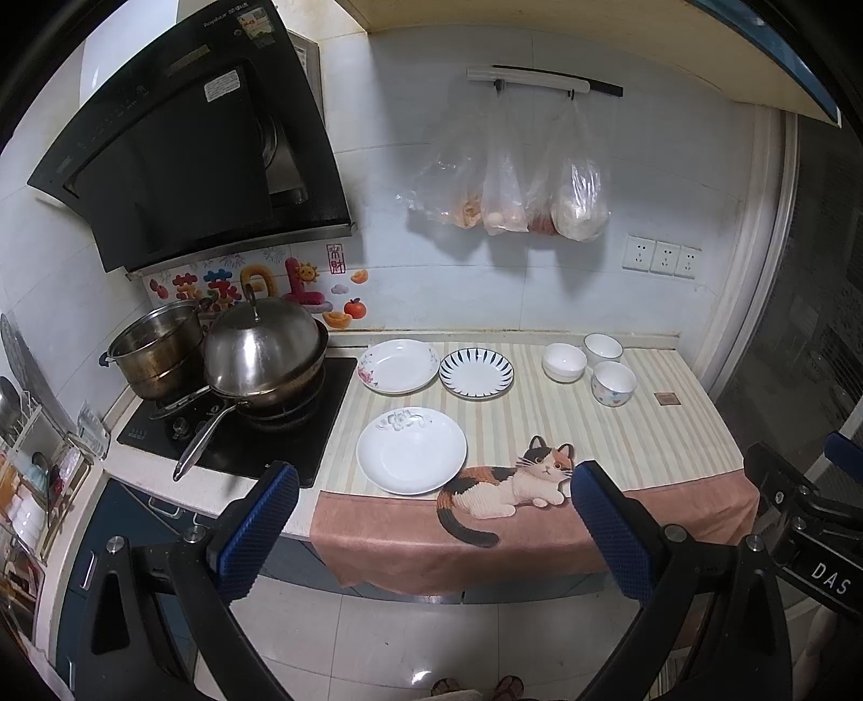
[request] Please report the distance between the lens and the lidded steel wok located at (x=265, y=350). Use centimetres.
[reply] 59.5
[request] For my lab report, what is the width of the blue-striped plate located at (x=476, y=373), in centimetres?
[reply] 18.8
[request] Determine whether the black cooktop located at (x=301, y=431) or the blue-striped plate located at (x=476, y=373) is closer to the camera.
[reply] black cooktop
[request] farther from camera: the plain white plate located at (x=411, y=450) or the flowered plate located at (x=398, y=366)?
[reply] flowered plate
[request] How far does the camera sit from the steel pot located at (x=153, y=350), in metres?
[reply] 0.592
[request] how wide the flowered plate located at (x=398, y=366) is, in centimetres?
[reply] 20.9
